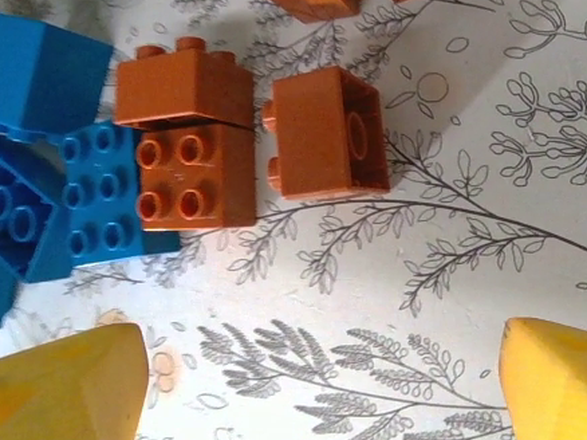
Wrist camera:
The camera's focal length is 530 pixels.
1. In the camera view, which side of the blue brick located at (101, 192), left or right, faces away from the gripper?
A: right
B: left
B
2. Treating the image as a 2D array with row 0 at the bottom, is the blue brick located at (101, 192) in a higher-numbered row than the orange brick located at (184, 87)?
A: no
B: yes
A
3. Approaching the orange brick located at (184, 87) to sweep it apart from the brown lego located at (323, 114): come at it from the right or left, in camera terms?
A: right
B: left
A
4. Does the orange brick located at (184, 87) appear somewhere other than left of the photo's centre?
A: yes
B: no
B
5. Reading the image line by line, starting at the top like a page of text, which of the orange brick located at (184, 87) or the blue brick located at (101, 192) comes later?
A: the orange brick
B: the blue brick
B
